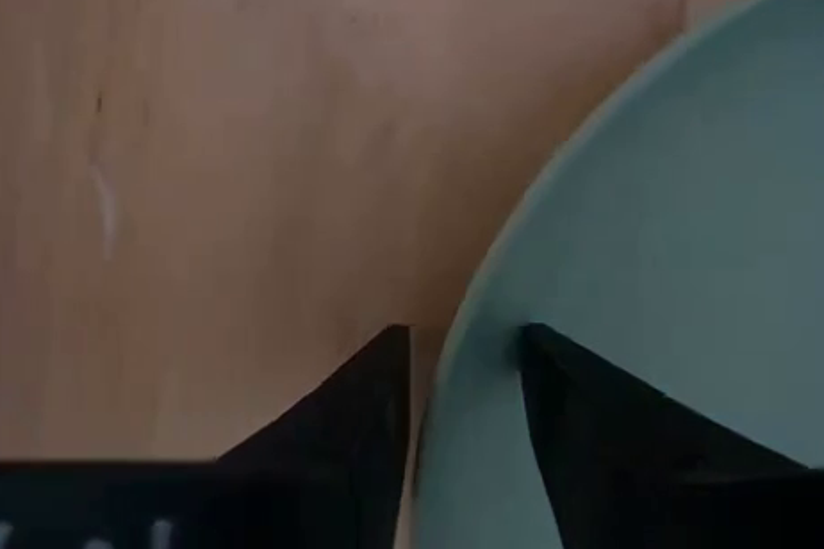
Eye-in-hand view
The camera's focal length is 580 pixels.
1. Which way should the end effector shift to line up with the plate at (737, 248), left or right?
Going by the photo, right.
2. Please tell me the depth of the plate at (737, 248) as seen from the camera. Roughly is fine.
4 in or so.
